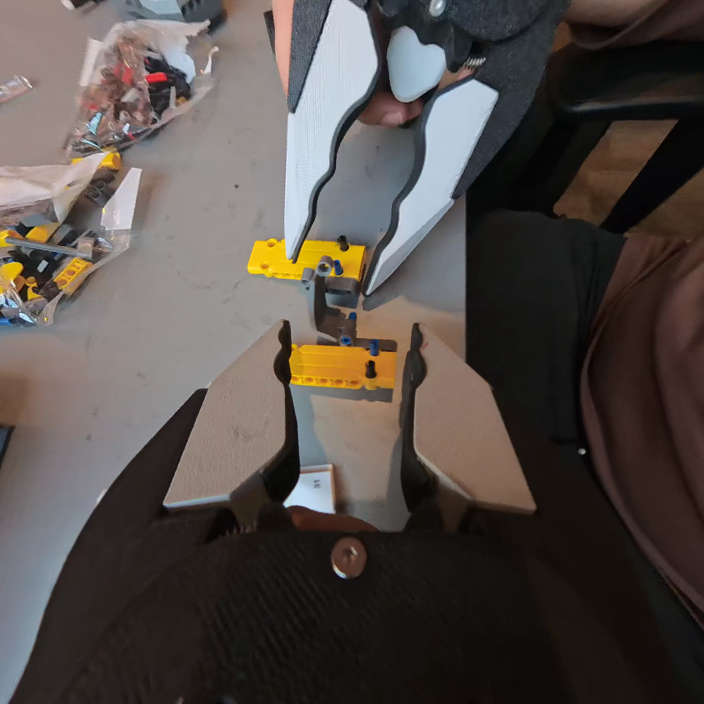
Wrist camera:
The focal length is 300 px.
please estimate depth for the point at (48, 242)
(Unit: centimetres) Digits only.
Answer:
19.5
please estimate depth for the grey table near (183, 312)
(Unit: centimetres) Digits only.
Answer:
18.8
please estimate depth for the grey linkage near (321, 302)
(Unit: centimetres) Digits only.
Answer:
16.9
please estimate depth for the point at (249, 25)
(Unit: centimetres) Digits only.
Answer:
25.9
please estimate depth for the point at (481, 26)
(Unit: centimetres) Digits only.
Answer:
10.8
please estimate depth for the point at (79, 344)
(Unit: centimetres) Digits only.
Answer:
18.4
